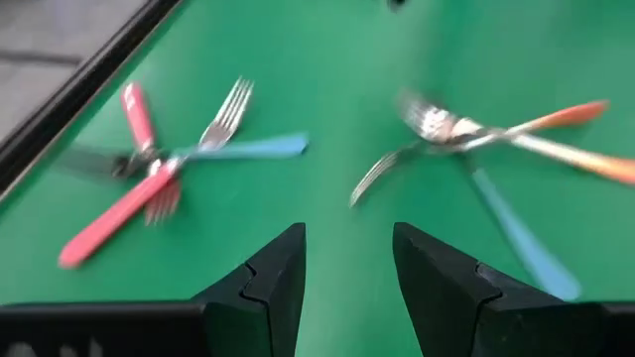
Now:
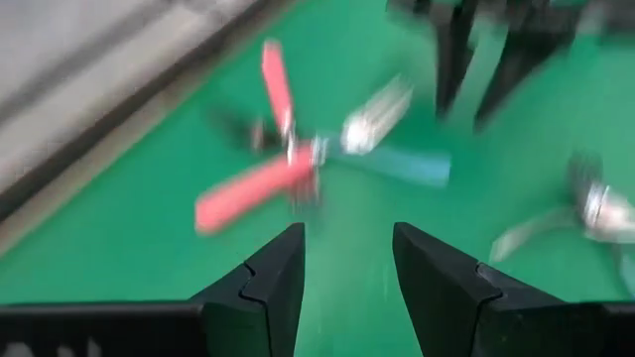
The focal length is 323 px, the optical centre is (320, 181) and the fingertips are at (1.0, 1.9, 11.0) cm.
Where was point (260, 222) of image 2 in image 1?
[125, 241]
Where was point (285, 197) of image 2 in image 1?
[145, 211]
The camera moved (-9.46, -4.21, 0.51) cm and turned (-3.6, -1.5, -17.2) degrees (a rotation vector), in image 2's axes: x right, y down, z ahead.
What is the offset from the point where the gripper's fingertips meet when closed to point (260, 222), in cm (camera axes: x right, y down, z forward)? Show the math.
Match in image 1: (125, 241)
Lens distortion: small
Corrected for the turn = (125, 241) rotated by (3.6, 1.5, 17.2) degrees = (131, 162)
Parallax in x = 131 − 260 = -129 px
Pixels from centre = 131 − 320 = -189 px
Depth = (focal length × move right − pixels from centre × move ahead) ÷ parallax = (323 × (-9.46) − (-189) × 0.51) ÷ (-129) = (-3055.58 − (-96.39)) ÷ (-129) = -2959.19 ÷ (-129) = 22.9 cm
Right of the camera = (x − centre x) × depth ÷ focal length = (260 − 320) × 22.9 ÷ 323 = -4.3 cm
Down from the camera = (y − centre y) × depth ÷ focal length = (222 − 181) × 22.9 ÷ 323 = 2.9 cm
From the fingertips = (right, down, depth) − fingertips = (-4.3, 2.9, 22.9) − (1.0, 1.9, 11.0) = (-5.3, 1.0, 11.9) cm
If I closed now, would that point be between the fingertips? no
